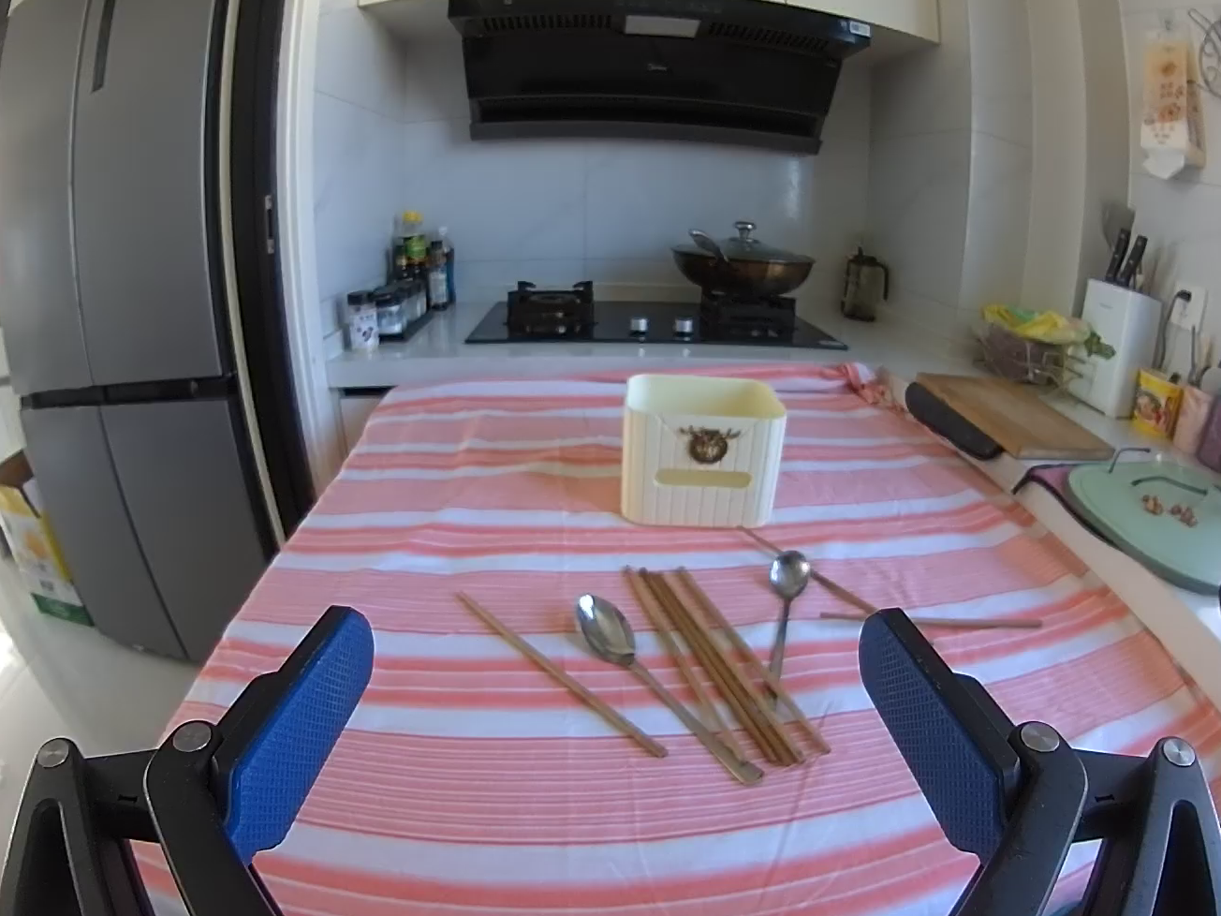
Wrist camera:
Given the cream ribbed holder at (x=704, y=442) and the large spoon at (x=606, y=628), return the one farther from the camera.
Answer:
The more distant is the cream ribbed holder.
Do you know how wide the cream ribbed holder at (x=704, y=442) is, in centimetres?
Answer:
Somewhere near 15.6 centimetres.
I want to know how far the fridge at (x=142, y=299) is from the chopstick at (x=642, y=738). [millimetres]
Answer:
roughly 1127 millimetres
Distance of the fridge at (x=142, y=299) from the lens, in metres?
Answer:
Close to 0.801 metres.
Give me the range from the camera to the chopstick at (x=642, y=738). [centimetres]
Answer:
Somewhere near 34.1 centimetres.
